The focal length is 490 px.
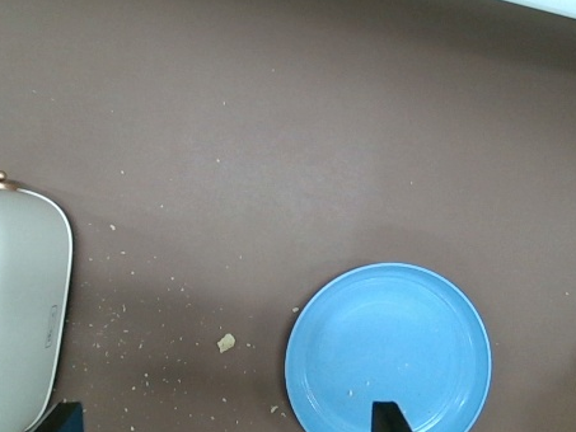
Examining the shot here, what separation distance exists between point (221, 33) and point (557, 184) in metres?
0.37

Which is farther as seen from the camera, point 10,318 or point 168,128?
point 168,128

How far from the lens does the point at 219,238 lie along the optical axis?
480mm

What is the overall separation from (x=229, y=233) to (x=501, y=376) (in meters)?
0.31

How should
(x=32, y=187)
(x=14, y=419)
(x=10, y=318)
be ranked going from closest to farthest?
(x=10, y=318)
(x=14, y=419)
(x=32, y=187)

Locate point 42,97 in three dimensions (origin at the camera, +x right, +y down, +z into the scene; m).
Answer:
(-0.238, -0.116, 0.466)

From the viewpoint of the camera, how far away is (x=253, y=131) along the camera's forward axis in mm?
486

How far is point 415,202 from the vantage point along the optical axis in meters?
0.50

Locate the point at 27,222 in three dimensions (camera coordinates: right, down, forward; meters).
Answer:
(-0.204, 0.005, 0.374)

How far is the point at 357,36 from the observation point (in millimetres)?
498

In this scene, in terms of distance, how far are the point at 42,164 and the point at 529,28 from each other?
506 millimetres

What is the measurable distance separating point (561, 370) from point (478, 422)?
10.0cm

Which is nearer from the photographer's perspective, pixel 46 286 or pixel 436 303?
pixel 46 286

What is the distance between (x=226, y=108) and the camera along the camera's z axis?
483 mm

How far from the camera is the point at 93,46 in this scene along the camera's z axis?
47.2cm

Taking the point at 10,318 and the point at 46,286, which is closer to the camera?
the point at 10,318

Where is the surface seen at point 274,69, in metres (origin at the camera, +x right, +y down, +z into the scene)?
(-0.014, -0.145, 0.489)

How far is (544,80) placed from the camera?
51.6cm

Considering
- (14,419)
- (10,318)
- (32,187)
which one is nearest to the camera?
(10,318)

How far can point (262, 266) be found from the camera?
19.03 inches

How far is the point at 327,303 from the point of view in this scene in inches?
18.76

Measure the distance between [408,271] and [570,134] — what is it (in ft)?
0.73

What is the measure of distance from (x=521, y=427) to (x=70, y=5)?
2.022 ft
